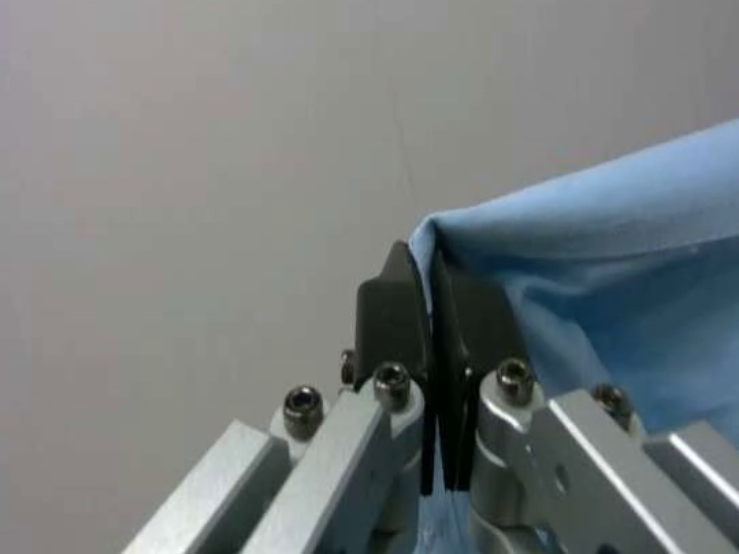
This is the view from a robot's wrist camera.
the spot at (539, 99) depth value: 64 cm
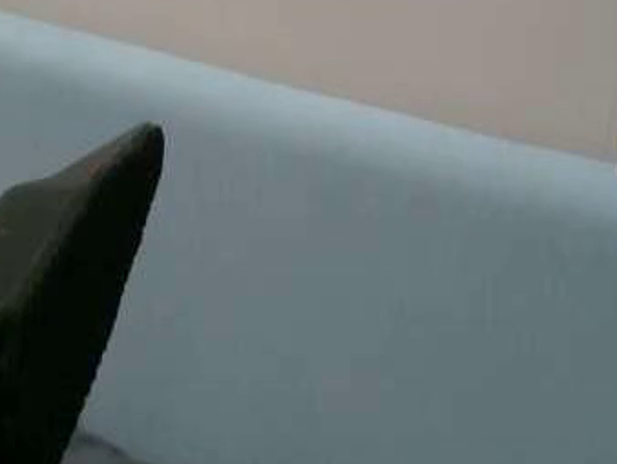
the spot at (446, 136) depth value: 63 cm
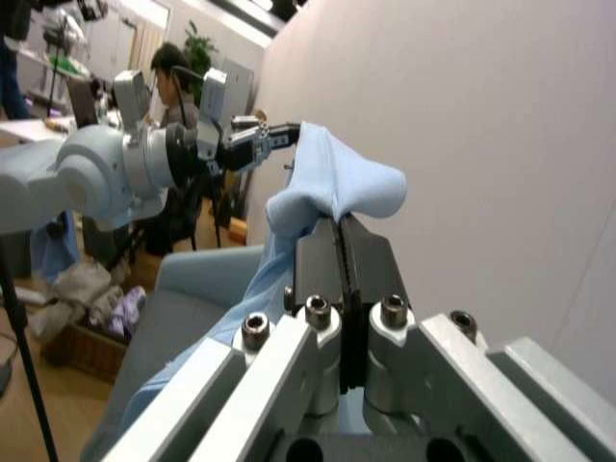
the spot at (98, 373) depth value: 152 cm
